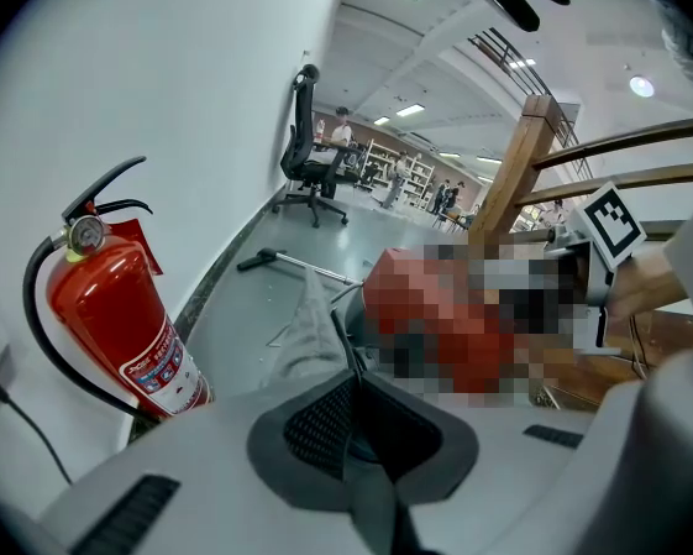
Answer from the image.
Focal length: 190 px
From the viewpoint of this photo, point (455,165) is 4.71 m away.
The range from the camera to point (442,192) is 4.78 m.
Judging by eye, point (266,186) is 1.24 m from the camera.
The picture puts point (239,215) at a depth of 0.82 m.
